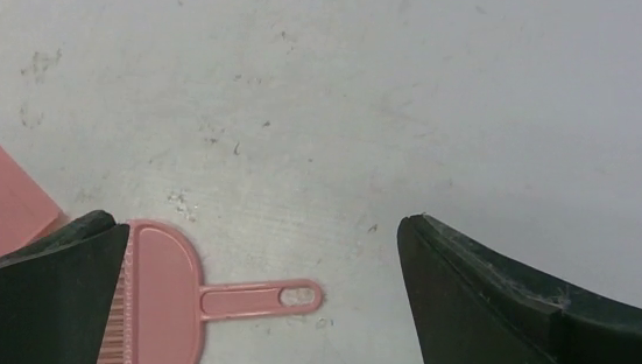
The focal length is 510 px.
[request] Find the depth of pixel (x=619, y=93). Use millimetres.
[reply] Approx. 356mm.
[request] distance camera pixel (x=266, y=193)
Use millimetres.
[reply] Approx. 354mm.
[request] What depth does the camera see pixel (x=513, y=205) at (millimetres)?
[reply] Approx. 342mm.
